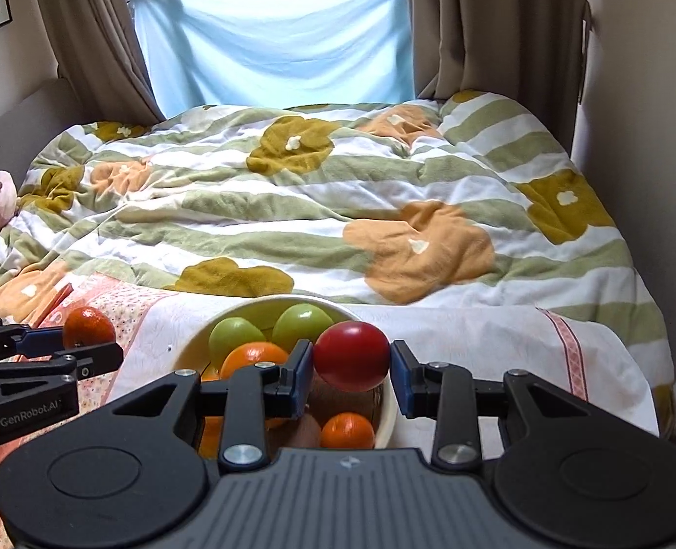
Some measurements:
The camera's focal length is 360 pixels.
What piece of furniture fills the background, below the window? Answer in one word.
Bed
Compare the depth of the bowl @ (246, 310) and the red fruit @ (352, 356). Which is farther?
the bowl
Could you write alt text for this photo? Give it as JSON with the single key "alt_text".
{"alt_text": "A black robot gripper holds a shiny red fruit above a bowl of green and orange fruit, with a flower-patterned bed behind."}
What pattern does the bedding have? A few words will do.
Green and white stripes with large flowers
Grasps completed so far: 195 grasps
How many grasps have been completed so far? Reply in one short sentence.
So far, 195 grasps have been completed.
